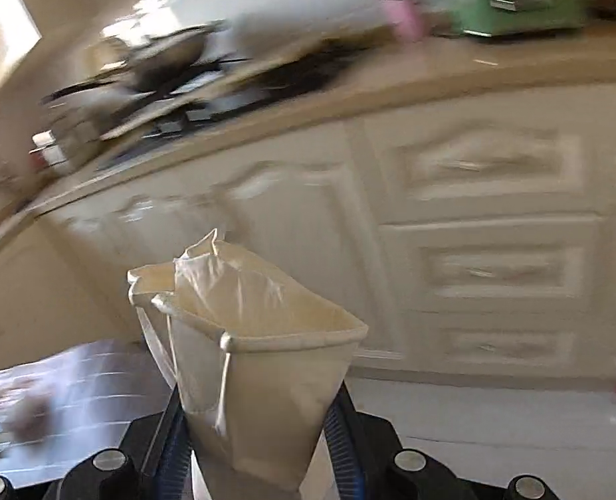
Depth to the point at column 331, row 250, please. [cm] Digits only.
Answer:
86.3
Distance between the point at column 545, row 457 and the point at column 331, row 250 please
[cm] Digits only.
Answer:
70.7
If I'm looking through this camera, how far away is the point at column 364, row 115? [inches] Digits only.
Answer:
25.1
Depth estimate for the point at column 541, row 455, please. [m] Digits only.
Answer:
0.756
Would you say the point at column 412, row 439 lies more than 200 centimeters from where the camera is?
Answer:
No
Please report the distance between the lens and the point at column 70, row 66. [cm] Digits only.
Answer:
150.9
